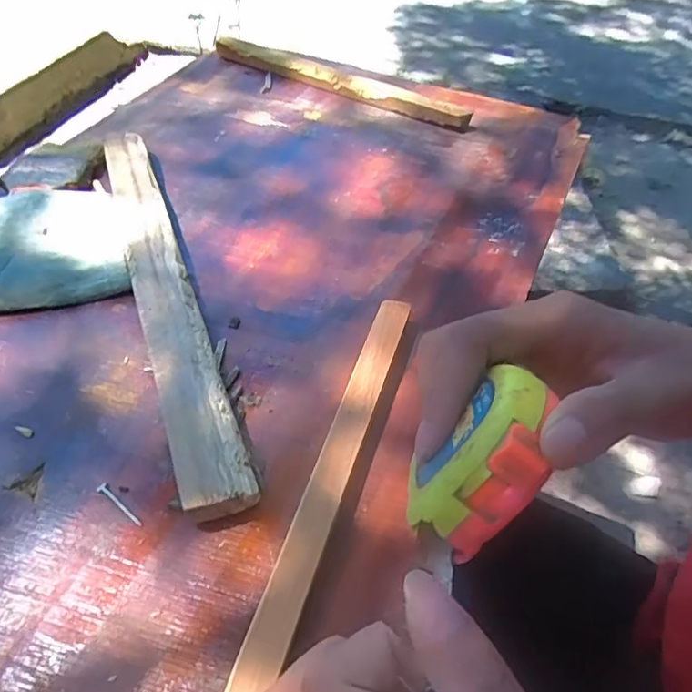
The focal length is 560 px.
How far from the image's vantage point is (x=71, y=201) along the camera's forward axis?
41.0 centimetres

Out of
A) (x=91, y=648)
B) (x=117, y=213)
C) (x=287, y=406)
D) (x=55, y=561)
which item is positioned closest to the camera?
(x=91, y=648)

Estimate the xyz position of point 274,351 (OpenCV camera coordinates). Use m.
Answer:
(-0.043, 0.003, 0.334)

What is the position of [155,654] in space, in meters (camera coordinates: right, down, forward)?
(-0.078, 0.126, 0.230)

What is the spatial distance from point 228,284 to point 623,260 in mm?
1855

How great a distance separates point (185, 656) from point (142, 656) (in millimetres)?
17

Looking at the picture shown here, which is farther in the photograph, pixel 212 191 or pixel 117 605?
pixel 212 191

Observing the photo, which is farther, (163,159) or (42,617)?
(163,159)

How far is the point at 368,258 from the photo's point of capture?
1.287 feet

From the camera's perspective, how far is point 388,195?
442mm

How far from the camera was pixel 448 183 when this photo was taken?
1.494 feet

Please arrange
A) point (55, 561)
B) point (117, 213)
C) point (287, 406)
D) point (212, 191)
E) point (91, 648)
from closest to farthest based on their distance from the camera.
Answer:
point (91, 648)
point (55, 561)
point (287, 406)
point (117, 213)
point (212, 191)

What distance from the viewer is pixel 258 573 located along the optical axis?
0.824 feet

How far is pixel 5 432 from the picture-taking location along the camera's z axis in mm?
295

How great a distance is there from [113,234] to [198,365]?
5.43 inches

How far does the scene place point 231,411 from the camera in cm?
28.9

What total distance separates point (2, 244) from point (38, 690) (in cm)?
27.6

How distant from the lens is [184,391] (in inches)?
11.32

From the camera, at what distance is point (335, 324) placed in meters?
0.35

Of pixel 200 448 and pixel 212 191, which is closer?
pixel 200 448

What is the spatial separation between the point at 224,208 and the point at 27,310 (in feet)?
0.51

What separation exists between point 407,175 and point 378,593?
0.33m

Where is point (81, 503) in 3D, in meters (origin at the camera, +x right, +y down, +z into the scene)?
(-0.128, 0.076, 0.271)
